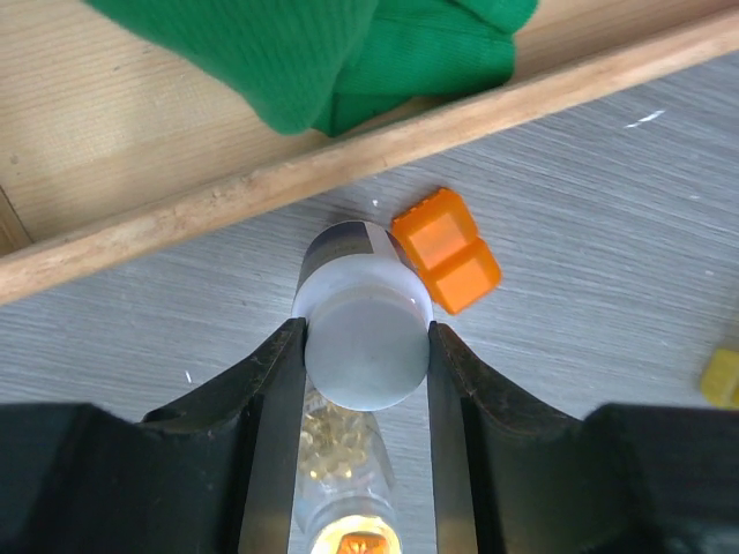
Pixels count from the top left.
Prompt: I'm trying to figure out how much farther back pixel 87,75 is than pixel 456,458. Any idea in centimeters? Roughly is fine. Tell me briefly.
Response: Approximately 11cm.

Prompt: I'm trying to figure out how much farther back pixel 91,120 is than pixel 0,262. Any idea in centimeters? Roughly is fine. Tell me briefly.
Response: Approximately 3cm.

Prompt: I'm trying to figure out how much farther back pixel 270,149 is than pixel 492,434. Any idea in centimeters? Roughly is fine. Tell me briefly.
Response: Approximately 15cm.

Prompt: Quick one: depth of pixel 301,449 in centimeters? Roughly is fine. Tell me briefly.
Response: Approximately 22cm.

